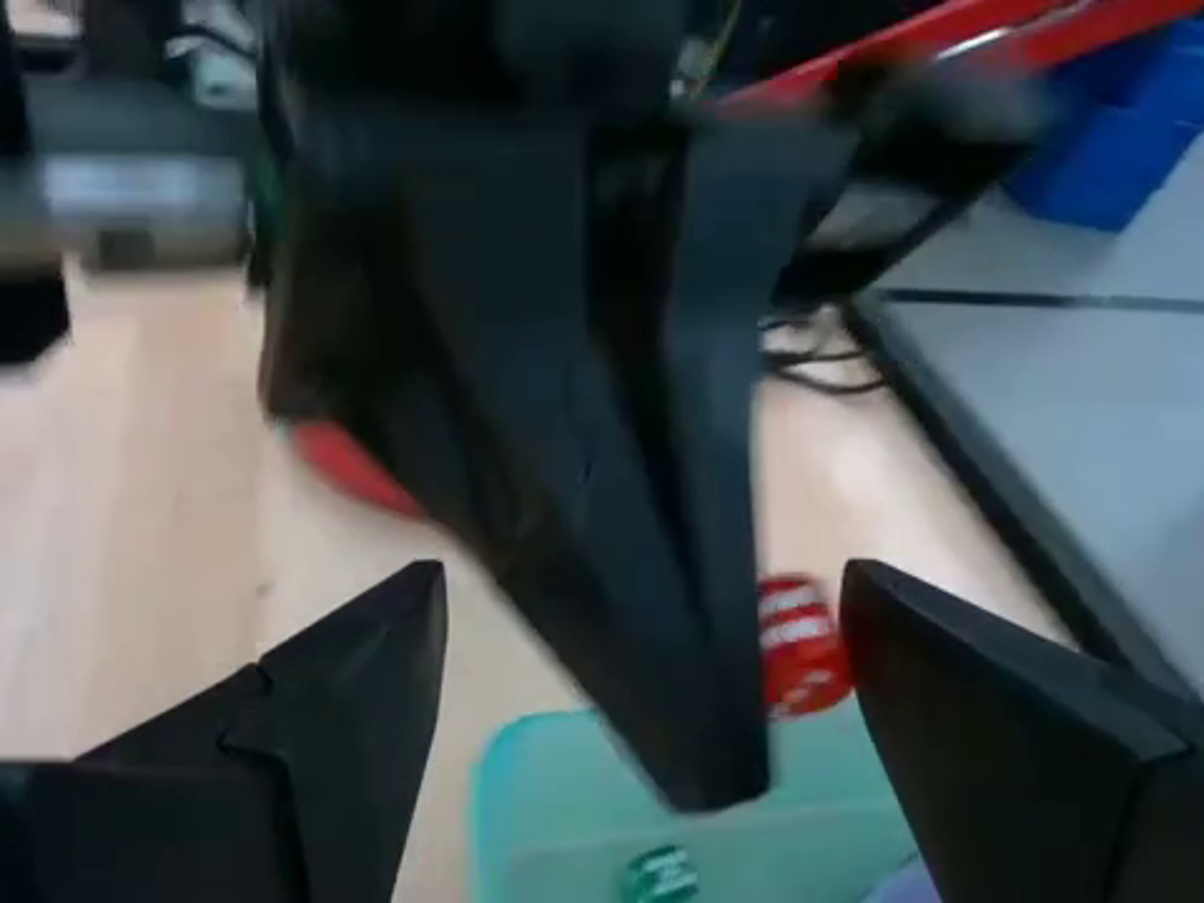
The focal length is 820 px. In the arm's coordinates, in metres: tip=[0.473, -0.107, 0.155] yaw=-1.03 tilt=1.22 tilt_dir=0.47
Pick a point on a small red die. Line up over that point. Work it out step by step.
Small red die: at (796, 638)
Going straight down, the gripper lands at: (648, 595)
Offset right in the picture ≈ 0.018 m
Offset up in the picture ≈ -0.006 m
Picture right, in the arm's axes = (cos(yaw), sin(yaw)) = (cos(-1.03), sin(-1.03)) = (0.515, -0.857)
Picture up, in the arm's axes = (-sin(yaw), cos(yaw)) = (0.857, 0.515)
Move = offset right × picture right + offset up × picture up = 0.018 × (0.515, -0.857) + (-0.006) × (0.857, 0.515) = (0.004, -0.019) m
Target = tip + move = (0.473, -0.107) + (0.004, -0.019) = (0.477, -0.126) m
Distance to move = √(0.004² + (-0.019)²) = 0.019 m
Already lined up (within 0.02 m)? 0.019 < 0.02, so yes
